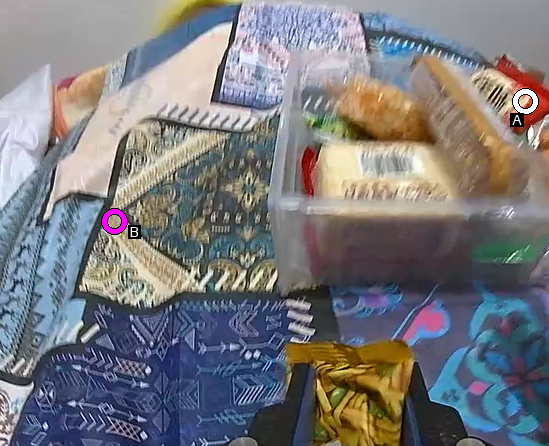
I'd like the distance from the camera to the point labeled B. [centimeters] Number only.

27.5

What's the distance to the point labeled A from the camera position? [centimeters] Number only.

19.2

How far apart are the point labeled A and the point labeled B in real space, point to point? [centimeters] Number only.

29.3

